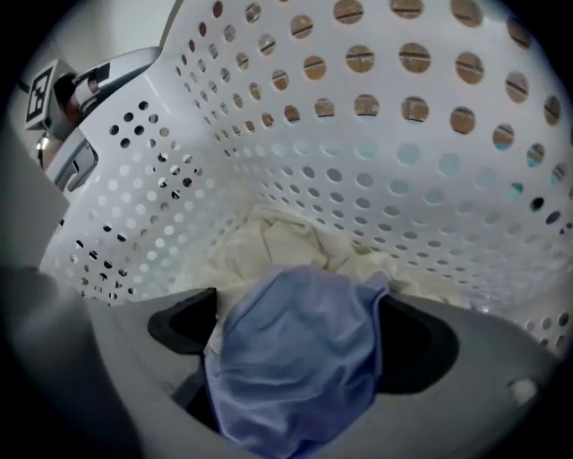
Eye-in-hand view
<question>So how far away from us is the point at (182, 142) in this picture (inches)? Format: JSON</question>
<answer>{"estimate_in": 3.5}</answer>
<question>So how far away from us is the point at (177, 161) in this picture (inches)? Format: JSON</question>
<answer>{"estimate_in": 3.7}</answer>
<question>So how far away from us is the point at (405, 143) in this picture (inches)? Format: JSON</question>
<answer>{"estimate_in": 1.4}</answer>
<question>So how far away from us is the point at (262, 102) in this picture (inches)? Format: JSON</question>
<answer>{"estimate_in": 2.2}</answer>
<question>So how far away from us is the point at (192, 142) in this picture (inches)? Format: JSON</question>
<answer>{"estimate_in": 3.7}</answer>
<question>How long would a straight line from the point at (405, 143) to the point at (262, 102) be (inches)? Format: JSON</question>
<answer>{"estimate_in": 2.7}</answer>
